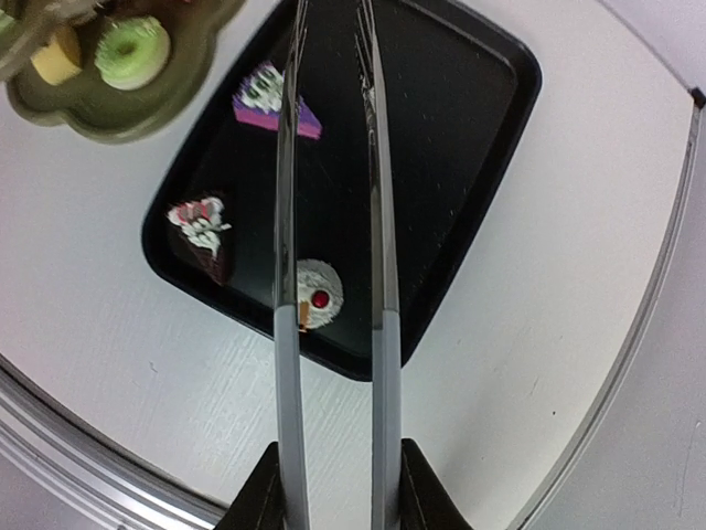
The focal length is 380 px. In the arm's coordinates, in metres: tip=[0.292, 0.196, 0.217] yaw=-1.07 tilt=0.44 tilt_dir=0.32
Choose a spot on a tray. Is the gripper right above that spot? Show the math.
Tray: pixel (462, 133)
Going straight down, the gripper lands at: (321, 323)
Offset right in the picture ≈ 0.128 m
Offset up in the picture ≈ 0.163 m
Picture right, in the arm's axes = (cos(yaw), sin(yaw)) = (cos(-1.07), sin(-1.07)) = (0.480, -0.877)
Picture up, in the arm's axes = (-sin(yaw), cos(yaw)) = (0.877, 0.480)
Move = offset right · picture right + offset up · picture up = 0.128 · (0.480, -0.877) + 0.163 · (0.877, 0.480) = (0.204, -0.034) m
Goal = tip + move = (0.292, 0.196) + (0.204, -0.034) = (0.496, 0.162) m
Distance to move = √(0.204² + (-0.034)²) = 0.207 m
Lined up (within 0.02 m)? 0.207 ≥ 0.02, so no
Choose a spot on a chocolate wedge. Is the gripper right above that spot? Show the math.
Chocolate wedge: pixel (202, 228)
Going straight down, the gripper lands at: (321, 323)
Offset right in the picture ≈ -0.087 m
Offset up in the picture ≈ 0.077 m
Picture right, in the arm's axes = (cos(yaw), sin(yaw)) = (cos(-1.07), sin(-1.07)) = (0.480, -0.877)
Picture up, in the arm's axes = (-sin(yaw), cos(yaw)) = (0.877, 0.480)
Move = offset right · picture right + offset up · picture up = -0.087 · (0.480, -0.877) + 0.077 · (0.877, 0.480) = (0.026, 0.113) m
Goal = tip + move = (0.292, 0.196) + (0.026, 0.113) = (0.318, 0.309) m
Distance to move = √(0.026² + 0.113²) = 0.116 m
Lined up (within 0.02 m)? 0.116 ≥ 0.02, so no
